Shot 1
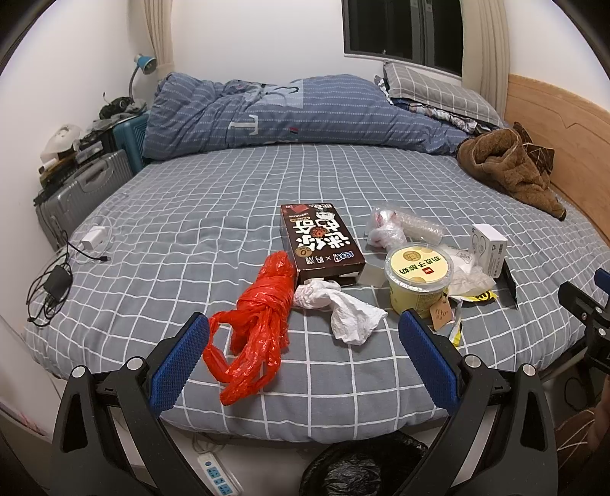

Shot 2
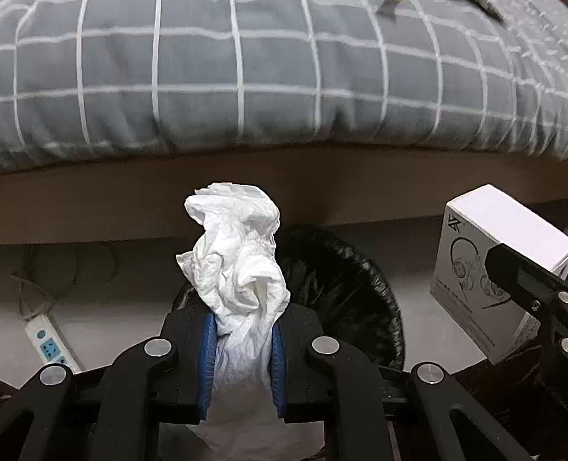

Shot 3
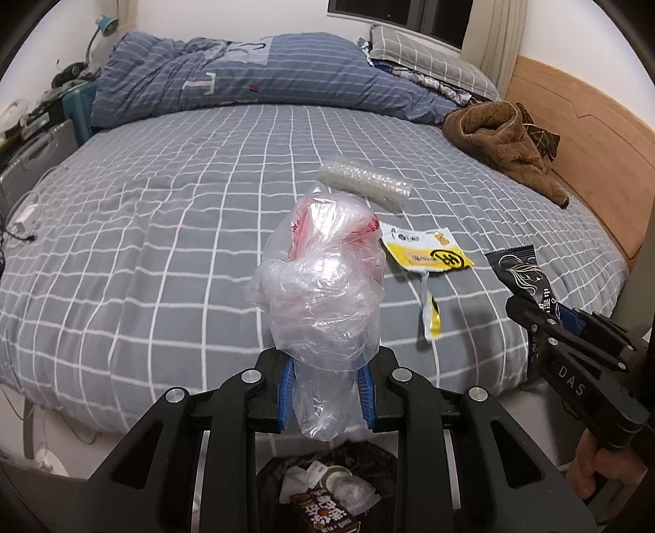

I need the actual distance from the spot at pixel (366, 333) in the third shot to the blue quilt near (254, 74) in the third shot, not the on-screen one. 91.8 cm.
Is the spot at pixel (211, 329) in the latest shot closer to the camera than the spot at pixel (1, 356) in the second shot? Yes.
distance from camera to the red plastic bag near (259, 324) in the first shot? 20.5 cm.
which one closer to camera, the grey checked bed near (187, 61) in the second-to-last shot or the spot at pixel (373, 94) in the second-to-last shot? The grey checked bed near (187, 61) in the second-to-last shot.
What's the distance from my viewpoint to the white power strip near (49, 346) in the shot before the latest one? 49.1 cm.
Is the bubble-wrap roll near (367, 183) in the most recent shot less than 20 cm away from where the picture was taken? No.
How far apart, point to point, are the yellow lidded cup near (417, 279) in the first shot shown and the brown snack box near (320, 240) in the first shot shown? 14.0 cm.
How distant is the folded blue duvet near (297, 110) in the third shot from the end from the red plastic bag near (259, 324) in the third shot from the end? 85.0 cm.
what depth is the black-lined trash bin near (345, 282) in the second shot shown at 45.4 cm.
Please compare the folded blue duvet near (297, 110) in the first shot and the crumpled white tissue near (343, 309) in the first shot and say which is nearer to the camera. The crumpled white tissue.
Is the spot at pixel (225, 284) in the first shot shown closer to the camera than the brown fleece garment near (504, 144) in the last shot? Yes.
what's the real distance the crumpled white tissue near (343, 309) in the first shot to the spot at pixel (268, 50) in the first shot 127.6 cm.
